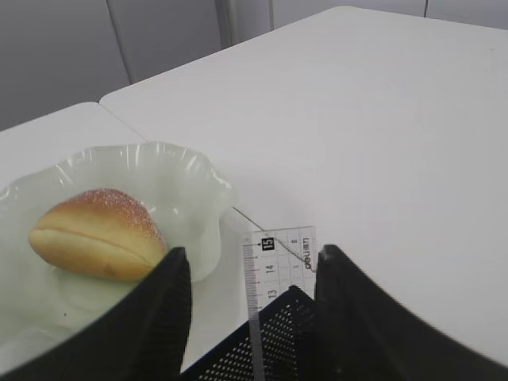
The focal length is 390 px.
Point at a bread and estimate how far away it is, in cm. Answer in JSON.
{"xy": [98, 233], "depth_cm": 28.8}
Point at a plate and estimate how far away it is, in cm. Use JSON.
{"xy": [191, 191], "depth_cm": 36.2}
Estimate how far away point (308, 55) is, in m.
0.688
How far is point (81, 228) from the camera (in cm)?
29.1
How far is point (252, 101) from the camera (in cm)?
57.2
